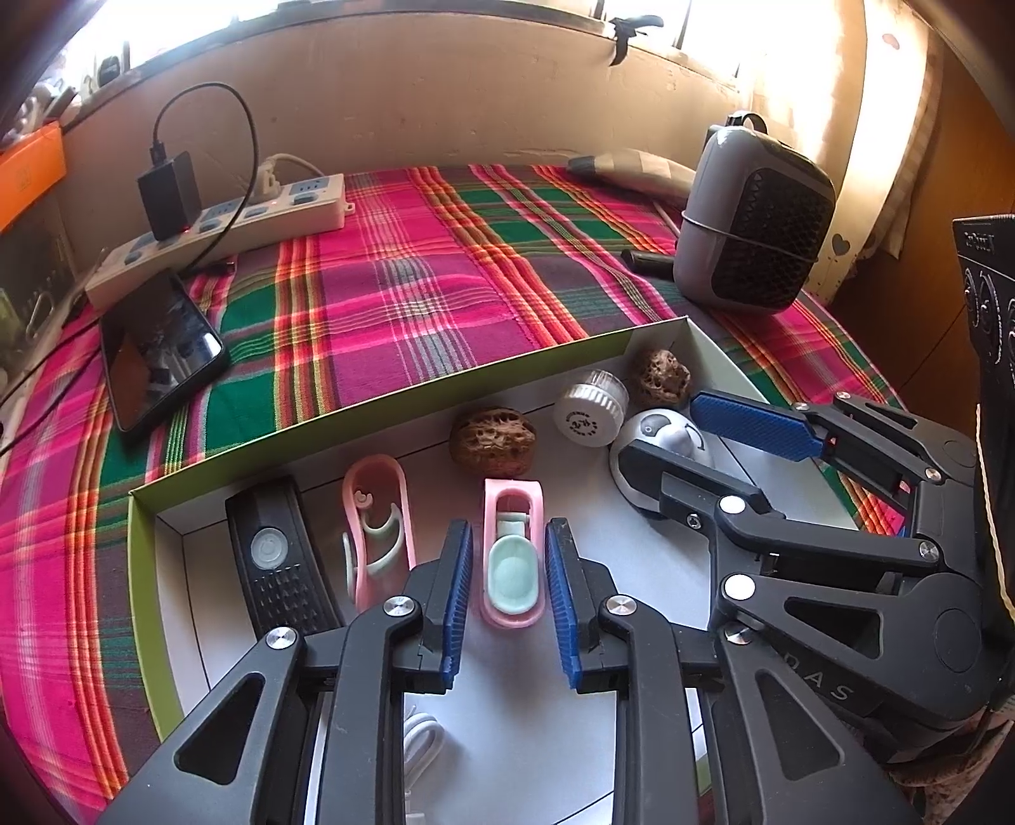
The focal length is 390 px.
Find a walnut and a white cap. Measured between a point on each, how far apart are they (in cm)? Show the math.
Walnut: at (491, 442), depth ≈ 12.5 cm
White cap: at (590, 410), depth ≈ 14.0 cm
Difference across the image ≈ 3.7 cm
Depth difference = 14.0 - 12.5 = 1.5 cm
Straight-line distance = √(difference across the image² + depth difference²) = √(3.7² + 1.5²) = 4.0 cm
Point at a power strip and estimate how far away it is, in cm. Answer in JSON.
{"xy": [311, 207], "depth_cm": 22.5}
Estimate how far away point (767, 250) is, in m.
0.193
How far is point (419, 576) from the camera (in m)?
0.088
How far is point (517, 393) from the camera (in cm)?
14.6
